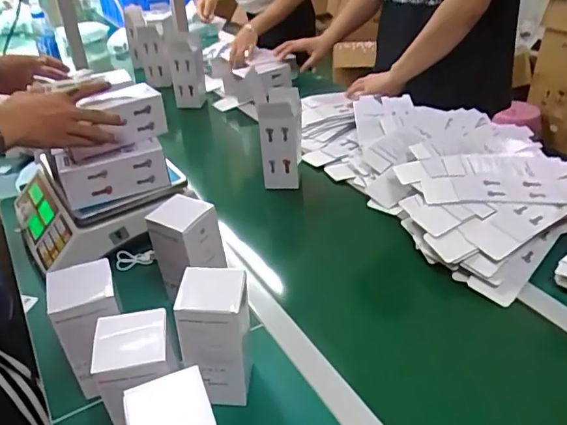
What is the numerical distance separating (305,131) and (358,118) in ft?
0.426

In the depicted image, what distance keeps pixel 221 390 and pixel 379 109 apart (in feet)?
2.604

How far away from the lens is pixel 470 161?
0.941 m

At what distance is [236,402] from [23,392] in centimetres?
38.9

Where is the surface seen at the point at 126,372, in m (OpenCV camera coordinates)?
(-0.153, 0.155, 0.497)

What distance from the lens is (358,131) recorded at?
1224 mm

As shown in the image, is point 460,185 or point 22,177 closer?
point 460,185

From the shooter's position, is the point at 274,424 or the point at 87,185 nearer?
the point at 274,424

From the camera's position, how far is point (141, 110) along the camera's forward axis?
81.9 centimetres

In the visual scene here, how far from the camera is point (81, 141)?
741 mm

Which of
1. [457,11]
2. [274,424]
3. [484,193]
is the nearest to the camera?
[274,424]

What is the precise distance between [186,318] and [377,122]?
0.767 metres

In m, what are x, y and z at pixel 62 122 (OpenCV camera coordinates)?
(-0.305, -0.125, 0.707)

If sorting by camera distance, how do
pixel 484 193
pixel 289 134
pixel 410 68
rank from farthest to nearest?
pixel 410 68, pixel 289 134, pixel 484 193

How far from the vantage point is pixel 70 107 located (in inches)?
27.89

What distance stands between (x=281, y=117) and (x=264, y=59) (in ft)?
2.267

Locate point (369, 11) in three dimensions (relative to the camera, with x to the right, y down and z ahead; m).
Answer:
(0.264, -0.614, 1.564)

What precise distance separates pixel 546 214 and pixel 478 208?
0.111 m

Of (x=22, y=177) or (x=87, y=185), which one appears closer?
(x=87, y=185)

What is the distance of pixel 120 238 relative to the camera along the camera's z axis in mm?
851

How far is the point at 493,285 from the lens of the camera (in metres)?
0.781

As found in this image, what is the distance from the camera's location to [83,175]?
0.792 m

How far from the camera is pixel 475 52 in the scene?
3.992 feet
